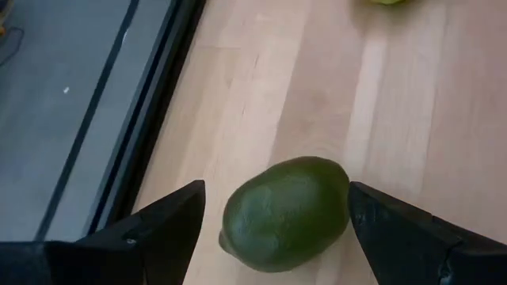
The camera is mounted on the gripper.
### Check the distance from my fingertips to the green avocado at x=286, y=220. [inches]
0.9in

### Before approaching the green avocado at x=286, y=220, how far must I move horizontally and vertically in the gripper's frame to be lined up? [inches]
right 0.2in and down 0.8in

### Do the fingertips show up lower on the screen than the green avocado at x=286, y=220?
no

